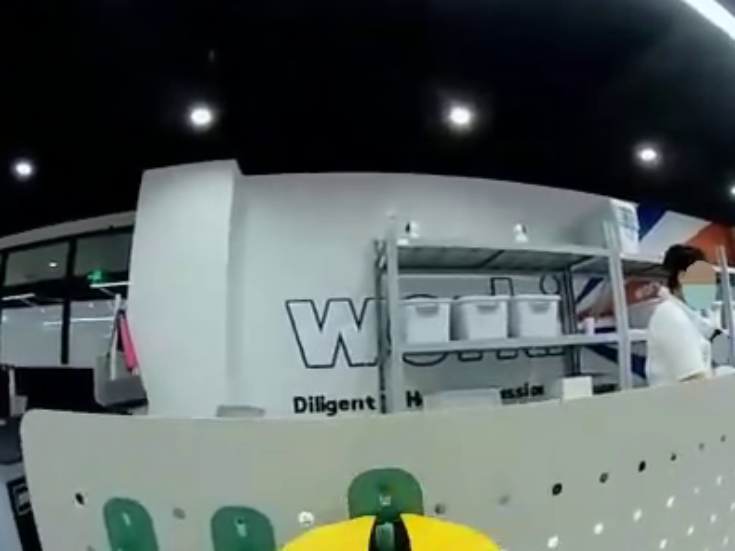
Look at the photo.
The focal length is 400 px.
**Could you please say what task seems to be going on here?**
Possibly working at a perforated panel

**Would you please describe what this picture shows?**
A wide-angle view of an indoor room shows a pale panel with holes and green pieces in front, with metal shelves holding white bins, a wall with lettering and a person in white behind it.

**How far off is the green hook located at x=384, y=496 from pixel x=205, y=112? Round it.**
roughly 8 feet

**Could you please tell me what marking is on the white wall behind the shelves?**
Black lettering

